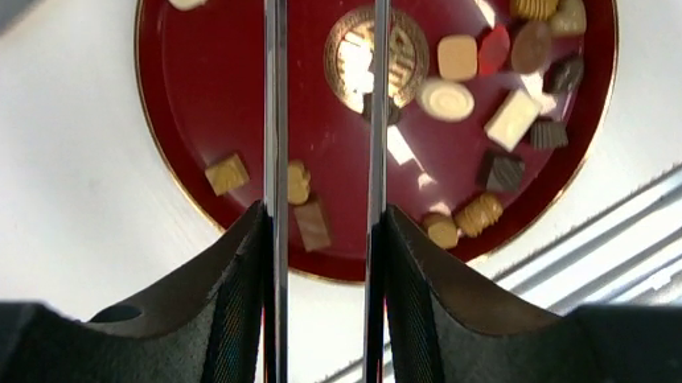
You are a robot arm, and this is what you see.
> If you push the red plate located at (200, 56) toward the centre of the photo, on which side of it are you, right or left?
left
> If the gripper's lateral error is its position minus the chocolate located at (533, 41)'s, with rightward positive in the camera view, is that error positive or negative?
negative
